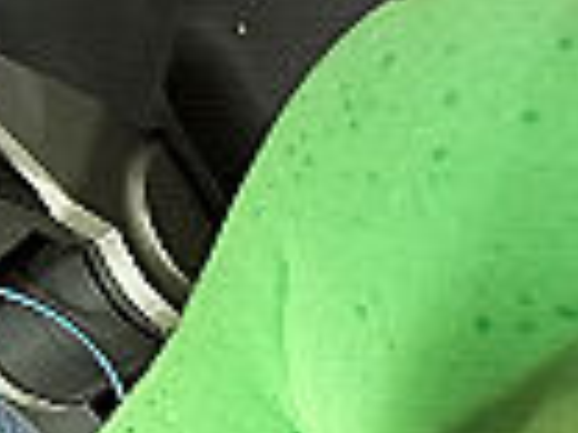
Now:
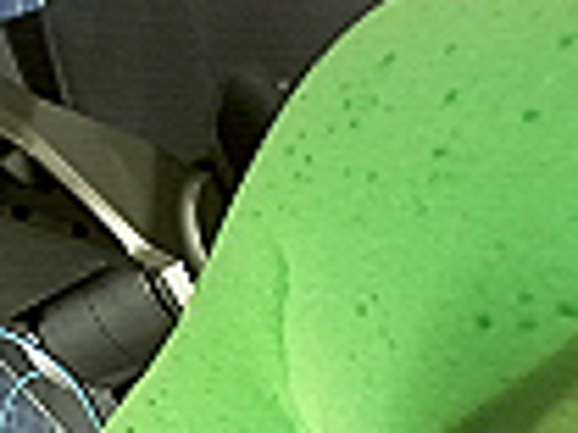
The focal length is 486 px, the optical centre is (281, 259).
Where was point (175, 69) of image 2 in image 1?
[118, 25]
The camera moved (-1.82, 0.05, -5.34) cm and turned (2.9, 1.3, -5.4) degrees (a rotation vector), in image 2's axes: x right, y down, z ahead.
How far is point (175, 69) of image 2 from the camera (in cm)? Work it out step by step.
Same point in image 1: (118, 25)
Lens distortion: small
With the camera's turn undone = (118, 25) rotated by (-2.9, -1.3, 5.4) degrees = (131, 39)
Shift in x = 131 − 175 = -44 px
Pixels from centre = 131 − 281 = -150 px
Depth = (focal length × move right − pixels from centre × move ahead) / shift = (486 × (-1.82) − (-150) × (-5.34)) / (-44) = (-884.52 − 801) / (-44) = -1685.52 / (-44) = 38.3 cm
